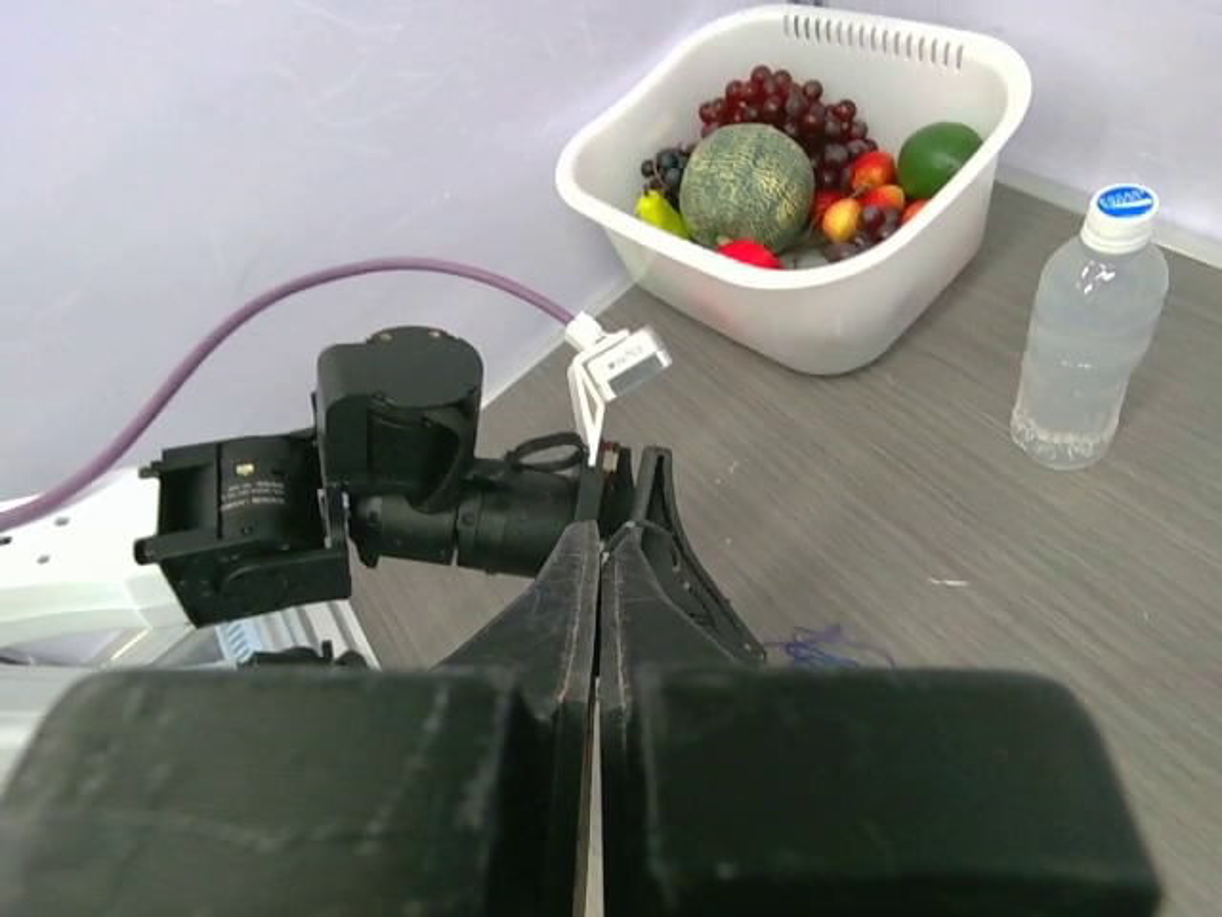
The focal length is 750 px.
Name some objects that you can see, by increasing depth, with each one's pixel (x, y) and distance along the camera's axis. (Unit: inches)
- clear plastic bottle: [1098, 300]; 15.8 in
- green avocado: [934, 153]; 23.3 in
- dark grape bunch: [875, 224]; 23.8 in
- red strawberry: [753, 253]; 24.4 in
- white plastic basket: [902, 75]; 24.6 in
- green melon: [743, 182]; 24.7 in
- dark grape bunch: [831, 134]; 26.6 in
- dark grape bunch: [663, 172]; 28.4 in

